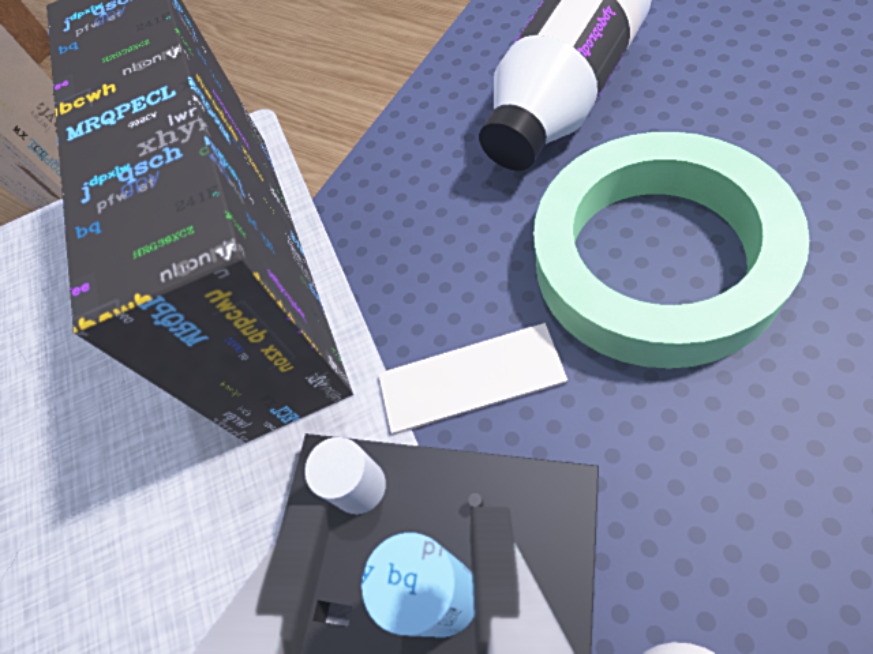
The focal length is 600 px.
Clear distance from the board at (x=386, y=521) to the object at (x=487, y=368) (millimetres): 7
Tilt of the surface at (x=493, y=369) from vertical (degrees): 90
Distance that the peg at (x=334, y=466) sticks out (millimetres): 29
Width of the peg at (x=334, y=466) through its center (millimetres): 21
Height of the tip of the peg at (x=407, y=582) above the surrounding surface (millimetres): 55
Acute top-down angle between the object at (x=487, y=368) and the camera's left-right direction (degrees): 14
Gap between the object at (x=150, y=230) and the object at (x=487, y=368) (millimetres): 13
